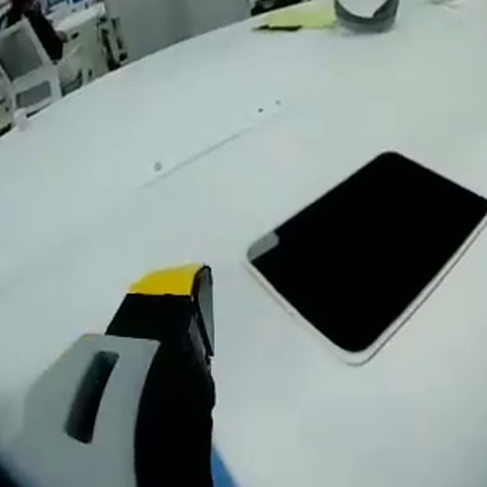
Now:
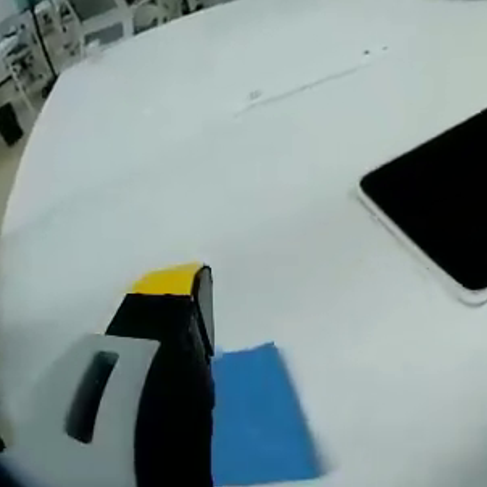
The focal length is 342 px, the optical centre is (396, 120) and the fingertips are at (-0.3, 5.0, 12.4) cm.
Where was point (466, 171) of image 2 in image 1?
[349, 230]
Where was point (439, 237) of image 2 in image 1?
[321, 302]
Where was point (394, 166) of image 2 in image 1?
[280, 232]
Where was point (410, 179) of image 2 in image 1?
[296, 244]
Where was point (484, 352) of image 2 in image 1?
[370, 408]
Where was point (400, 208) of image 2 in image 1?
[285, 276]
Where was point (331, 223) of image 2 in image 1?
[226, 293]
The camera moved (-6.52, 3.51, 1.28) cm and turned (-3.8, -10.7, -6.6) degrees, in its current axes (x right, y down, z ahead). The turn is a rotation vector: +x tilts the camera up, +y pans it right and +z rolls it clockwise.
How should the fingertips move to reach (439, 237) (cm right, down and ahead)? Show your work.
In image 1: (321, 302)
Lens distortion: too large to triangulate
Depth by eye ≈ 27.1 cm
Right of the camera ≈ 3.6 cm
Down from the camera ≈ 9.7 cm
From the fingertips = (right, down, depth) - fingertips = (3.6, 9.7, 27.1) - (-0.3, 5.0, 12.4) = (3.9, 4.7, 14.7) cm
Is that point where the fingertips would close? no
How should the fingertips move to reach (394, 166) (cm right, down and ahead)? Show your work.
In image 1: (280, 232)
Lens distortion: too large to triangulate
Depth by eye ≈ 33.9 cm
Right of the camera = (x - centre x) · depth / focal length = (394 - 396) · 33.9 / 342 = -0.2 cm
Down from the camera = (y - centre y) · depth / focal length = (166 - 120) · 33.9 / 342 = 4.6 cm
From the fingertips = (right, down, depth) - fingertips = (-0.2, 4.6, 33.9) - (-0.3, 5.0, 12.4) = (0.1, -0.4, 21.5) cm
Is that point where the fingertips would close? no
